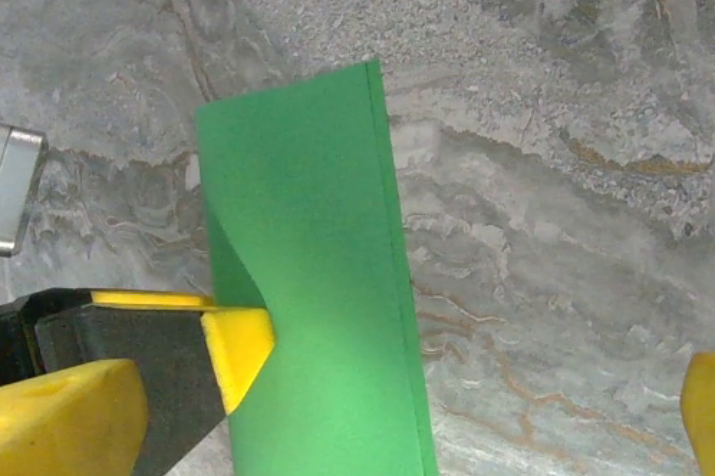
Input: How deep is the paper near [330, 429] relative to the fingertips, in the gripper's pointing direction?
Output: approx. 0.08 m
Input: Sideways distance, fingertips to the paper?
Output: 0.03 m left
Input: Which one, up or down in the camera frame, makes the tool point straight at the paper?
Output: down
